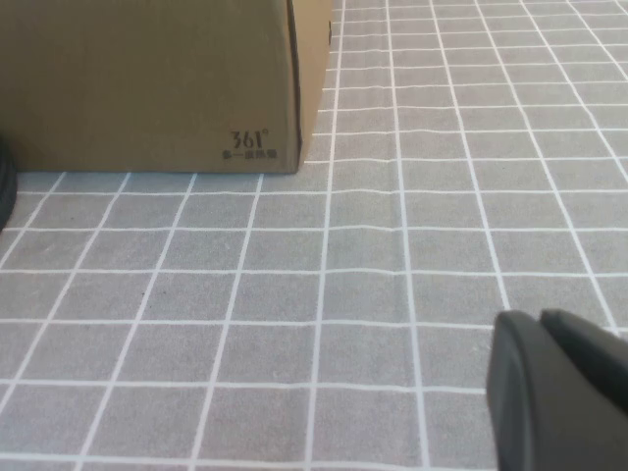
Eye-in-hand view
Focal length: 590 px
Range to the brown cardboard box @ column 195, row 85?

Looks like 371 mm.

